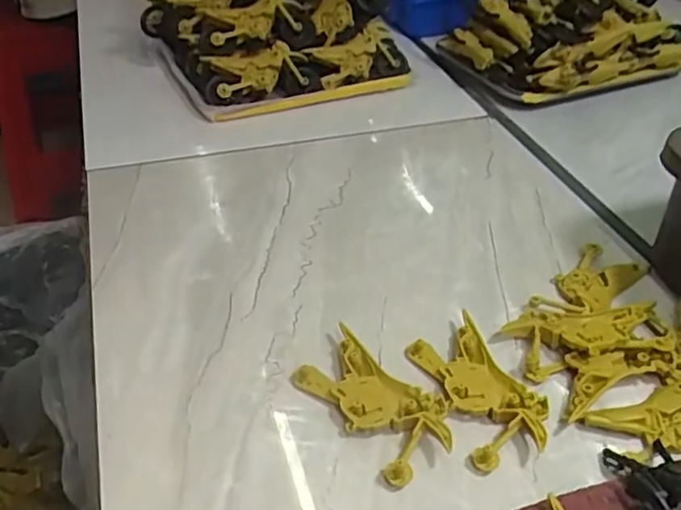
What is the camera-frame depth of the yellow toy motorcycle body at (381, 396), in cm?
37.0
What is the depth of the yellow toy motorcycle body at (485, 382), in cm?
37.6
